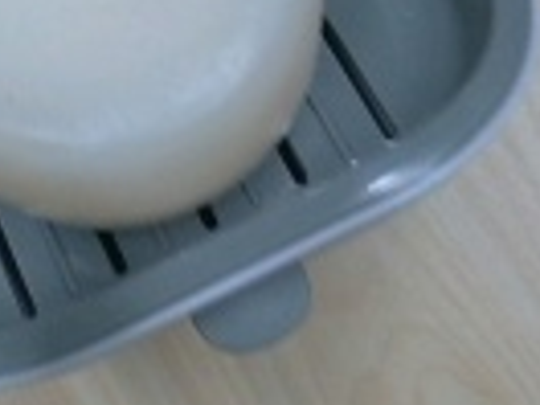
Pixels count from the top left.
Looking through the camera, the spot at pixel 464,100 is about 0.15 meters away.
Looking through the camera, the spot at pixel 386,345 is about 0.20 meters away.
The spot at pixel 333,87 and the spot at pixel 272,267 sit about 0.04 meters from each other.
